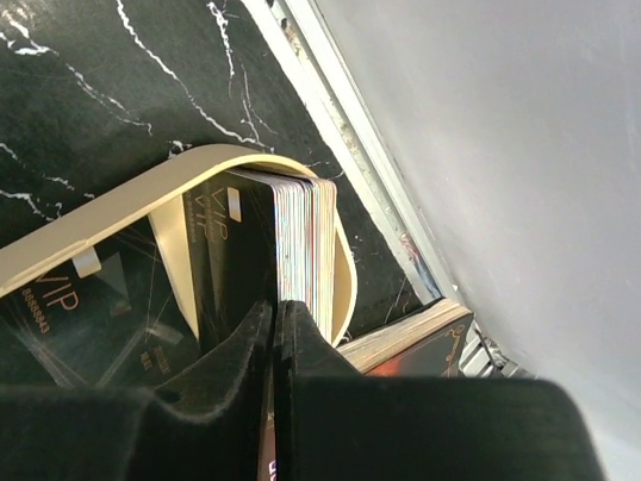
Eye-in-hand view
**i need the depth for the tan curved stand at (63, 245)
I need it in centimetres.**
13.9

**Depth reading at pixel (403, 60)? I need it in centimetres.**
22.4

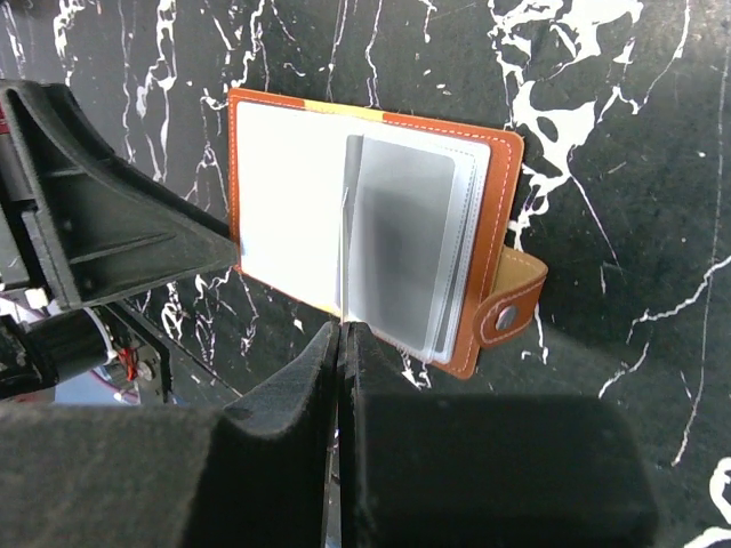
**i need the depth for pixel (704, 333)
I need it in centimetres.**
14.1

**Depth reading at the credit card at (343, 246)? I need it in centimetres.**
20.6

